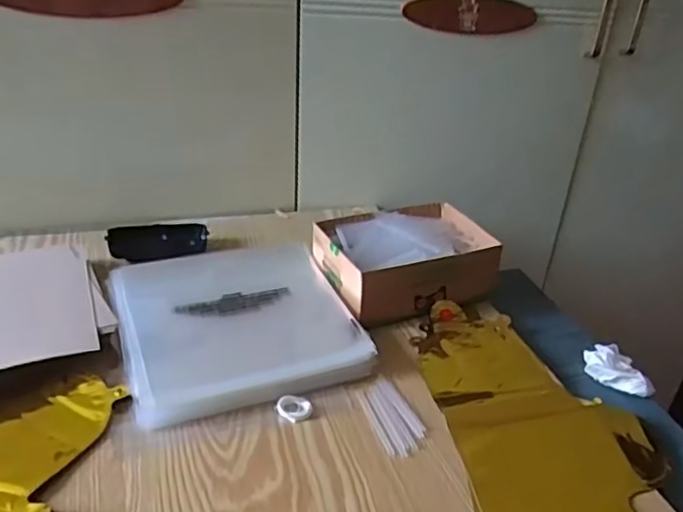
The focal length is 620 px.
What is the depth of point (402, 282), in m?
0.670
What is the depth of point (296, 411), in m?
0.531
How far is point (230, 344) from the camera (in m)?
0.606
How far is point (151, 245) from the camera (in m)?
0.717
